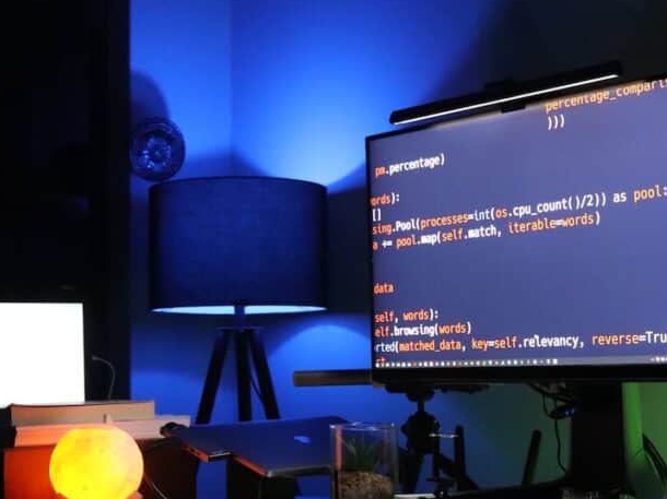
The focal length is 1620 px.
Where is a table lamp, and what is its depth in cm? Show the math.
Position in the image: (238, 266)
Endpoints: (236, 177), (241, 420)
Apparent size = sqrt((241 - 236)^2 + (420 - 177)^2) = 243 px
Physical size ≈ 48.9 cm
Depth = focal length * physical size / apparent size = 1620 * 48.9 / 243 = 326.0 cm
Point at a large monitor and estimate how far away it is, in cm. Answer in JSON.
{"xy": [554, 240], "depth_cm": 241.3}
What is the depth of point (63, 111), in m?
3.895
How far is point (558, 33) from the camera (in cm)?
298.8
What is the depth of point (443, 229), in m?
2.559
